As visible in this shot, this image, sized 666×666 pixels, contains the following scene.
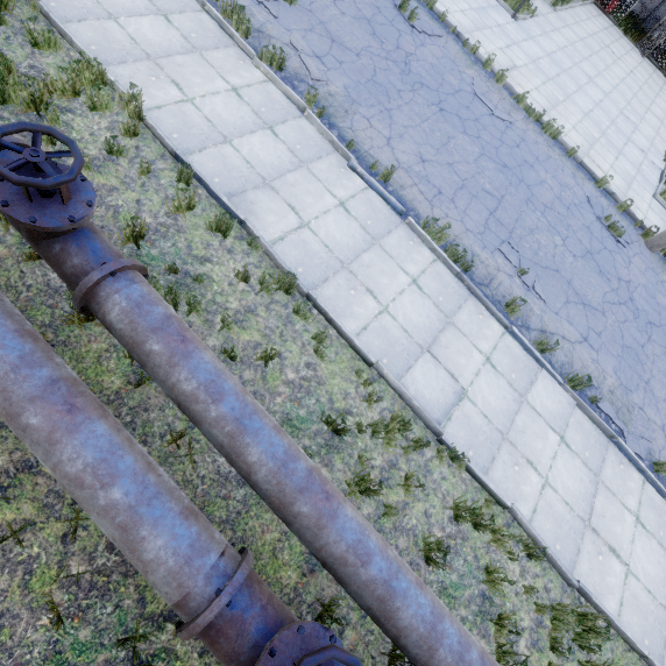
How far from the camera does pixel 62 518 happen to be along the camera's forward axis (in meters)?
3.60

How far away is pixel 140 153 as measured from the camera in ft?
18.6

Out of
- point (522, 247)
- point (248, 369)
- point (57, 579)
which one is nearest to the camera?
point (57, 579)

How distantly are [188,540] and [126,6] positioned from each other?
8964 millimetres

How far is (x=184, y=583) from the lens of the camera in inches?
109

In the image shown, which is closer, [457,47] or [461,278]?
[461,278]

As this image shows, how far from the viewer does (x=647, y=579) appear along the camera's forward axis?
638 cm

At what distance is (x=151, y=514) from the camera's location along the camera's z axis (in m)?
2.84

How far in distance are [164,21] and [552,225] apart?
10058 mm

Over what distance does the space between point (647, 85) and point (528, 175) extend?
19.1m

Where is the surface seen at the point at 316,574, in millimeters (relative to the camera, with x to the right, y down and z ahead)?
(-199, 2815, 4312)

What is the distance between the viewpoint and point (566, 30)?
19085mm

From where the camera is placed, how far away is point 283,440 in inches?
139

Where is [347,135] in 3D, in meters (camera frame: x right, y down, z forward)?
(0.31, -4.21, 8.00)

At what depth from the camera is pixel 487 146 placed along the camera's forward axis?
10.4 m

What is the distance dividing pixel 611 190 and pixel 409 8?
8.76 meters

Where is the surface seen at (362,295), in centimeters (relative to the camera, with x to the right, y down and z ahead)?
(50, -64, 635)

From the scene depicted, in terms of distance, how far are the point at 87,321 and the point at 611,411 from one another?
956cm

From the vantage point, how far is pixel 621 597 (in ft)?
19.6

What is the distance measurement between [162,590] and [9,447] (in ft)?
7.37

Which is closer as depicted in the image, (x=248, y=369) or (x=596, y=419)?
(x=248, y=369)

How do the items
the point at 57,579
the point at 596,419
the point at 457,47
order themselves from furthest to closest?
the point at 457,47 → the point at 596,419 → the point at 57,579

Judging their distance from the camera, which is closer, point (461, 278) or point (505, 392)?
point (505, 392)
